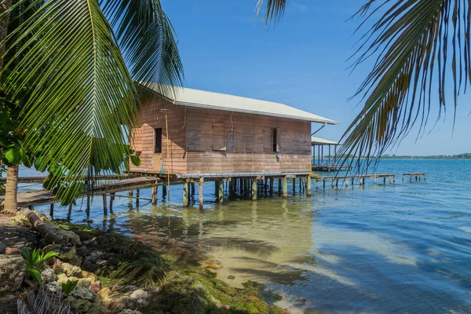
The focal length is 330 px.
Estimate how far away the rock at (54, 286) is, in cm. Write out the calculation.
Opposite edges: (45, 285), (61, 285)
Actual size ≈ 16.3 cm
Apparent size = 61 - 45 = 16 px
Distance = focal length · actual size / apparent size = 330 · 16.3 / 16 = 336.2 cm
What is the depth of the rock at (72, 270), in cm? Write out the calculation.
Opposite edges: (61, 267), (81, 274)
Actual size ≈ 26.0 cm
Apparent size = √((81 - 61)² + (274 - 267)²) = 21 px
Distance = focal length · actual size / apparent size = 330 · 26.0 / 21 = 408.6 cm
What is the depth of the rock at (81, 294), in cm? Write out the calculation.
Opposite edges: (71, 292), (95, 296)
Actual size ≈ 25.8 cm
Apparent size = √((95 - 71)² + (296 - 292)²) = 24 px
Distance = focal length · actual size / apparent size = 330 · 25.8 / 24 = 354.8 cm
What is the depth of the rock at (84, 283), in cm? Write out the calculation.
Opposite edges: (77, 283), (91, 283)
Actual size ≈ 16.2 cm
Apparent size = 91 - 77 = 14 px
Distance = focal length · actual size / apparent size = 330 · 16.2 / 14 = 381.9 cm
